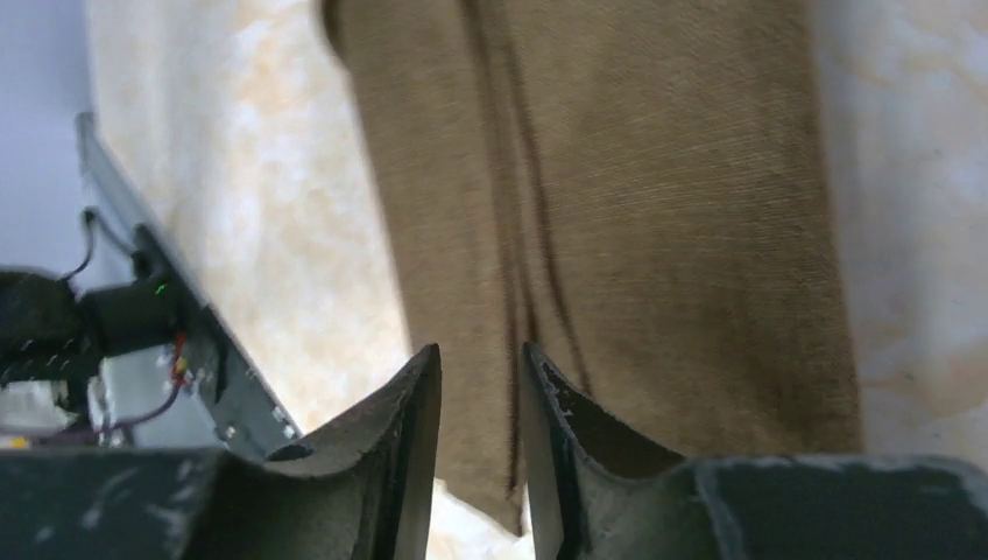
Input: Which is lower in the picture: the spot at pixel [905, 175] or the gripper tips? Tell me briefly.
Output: In the picture, the gripper tips appear lower than the spot at pixel [905, 175].
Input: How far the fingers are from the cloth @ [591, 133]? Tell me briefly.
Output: About 3.0 inches from the cloth @ [591, 133].
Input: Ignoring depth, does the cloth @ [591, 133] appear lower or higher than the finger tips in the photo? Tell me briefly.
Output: The cloth @ [591, 133] is higher in the photo.
